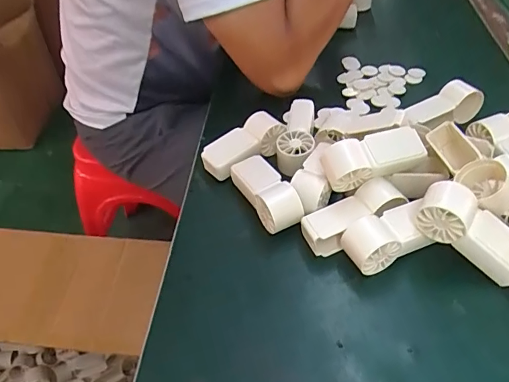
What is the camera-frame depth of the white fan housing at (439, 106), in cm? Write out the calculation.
Edges: (402, 124), (468, 83)
Actual span parallel to the image plane ~ 8.9 cm
Span in pixels = sqrt((468 - 402)**2 + (124 - 83)**2) = 78 px
Focal length ~ 440 px
Depth = focal length * actual span / span in pixels = 440 * 8.9 / 78 = 50.2 cm
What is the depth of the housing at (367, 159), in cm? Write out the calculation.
Edges: (325, 173), (420, 139)
Actual span parallel to the image plane ~ 9.3 cm
Span in pixels = sqrt((420 - 325)**2 + (173 - 139)**2) = 101 px
Depth = focal length * actual span / span in pixels = 440 * 9.3 / 101 = 40.5 cm
